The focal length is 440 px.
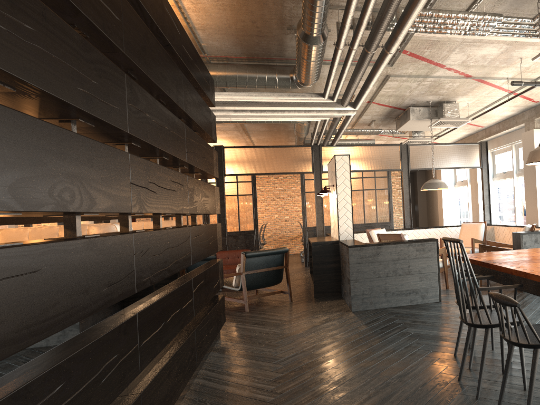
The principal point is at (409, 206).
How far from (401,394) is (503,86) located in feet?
17.5

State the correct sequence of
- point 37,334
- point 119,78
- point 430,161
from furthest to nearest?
point 430,161 → point 119,78 → point 37,334

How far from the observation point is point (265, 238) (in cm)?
1374

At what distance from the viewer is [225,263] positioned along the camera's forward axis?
27.2 feet

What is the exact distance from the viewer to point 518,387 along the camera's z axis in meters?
2.95

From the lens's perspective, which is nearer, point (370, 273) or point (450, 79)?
point (370, 273)

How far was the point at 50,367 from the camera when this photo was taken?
1356mm

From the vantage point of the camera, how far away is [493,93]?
24.2ft

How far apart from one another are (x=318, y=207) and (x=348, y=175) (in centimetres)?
307

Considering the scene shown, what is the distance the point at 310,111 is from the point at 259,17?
93.1 inches

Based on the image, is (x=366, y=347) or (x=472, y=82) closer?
(x=366, y=347)

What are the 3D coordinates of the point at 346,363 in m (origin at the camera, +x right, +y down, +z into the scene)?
(-0.52, 1.29, 3.62)

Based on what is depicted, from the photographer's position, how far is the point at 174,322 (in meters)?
2.74

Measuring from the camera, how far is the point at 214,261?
14.8ft

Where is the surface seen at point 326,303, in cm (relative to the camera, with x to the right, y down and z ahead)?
(-113, 133, 605)

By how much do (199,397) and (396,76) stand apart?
4.53 meters

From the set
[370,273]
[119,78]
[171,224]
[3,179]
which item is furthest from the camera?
[370,273]

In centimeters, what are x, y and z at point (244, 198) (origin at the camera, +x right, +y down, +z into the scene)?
(-379, -21, 1010)

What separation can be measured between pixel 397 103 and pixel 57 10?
6.20 m

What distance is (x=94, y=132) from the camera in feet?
6.76

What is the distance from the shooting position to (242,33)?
4.42m

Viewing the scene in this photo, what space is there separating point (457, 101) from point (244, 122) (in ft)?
11.9

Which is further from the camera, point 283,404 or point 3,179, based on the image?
point 283,404
